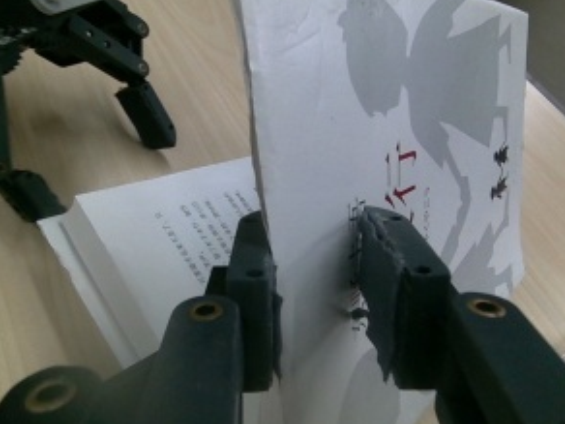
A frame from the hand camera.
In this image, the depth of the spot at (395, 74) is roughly 11.8cm.
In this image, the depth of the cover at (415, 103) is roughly 13.2cm.
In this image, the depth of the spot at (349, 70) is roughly 9.6cm.
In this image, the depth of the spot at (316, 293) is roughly 9.5cm.
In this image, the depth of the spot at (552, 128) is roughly 43.3cm.
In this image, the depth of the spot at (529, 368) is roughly 5.4cm.
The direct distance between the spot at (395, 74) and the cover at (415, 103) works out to 1.8cm.
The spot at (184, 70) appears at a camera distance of 32.0cm.
